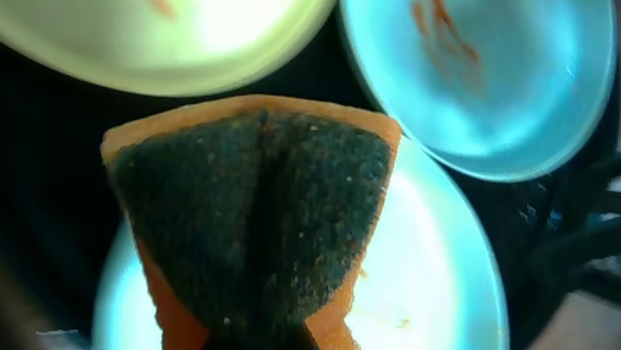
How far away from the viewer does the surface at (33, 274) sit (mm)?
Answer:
Roughly 173mm from the viewpoint.
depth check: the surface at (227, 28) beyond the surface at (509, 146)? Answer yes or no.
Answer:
no
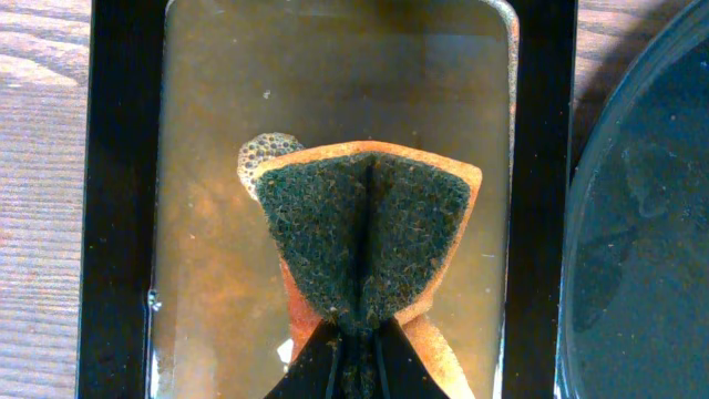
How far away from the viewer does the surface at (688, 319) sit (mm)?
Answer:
Roughly 176mm from the viewpoint.
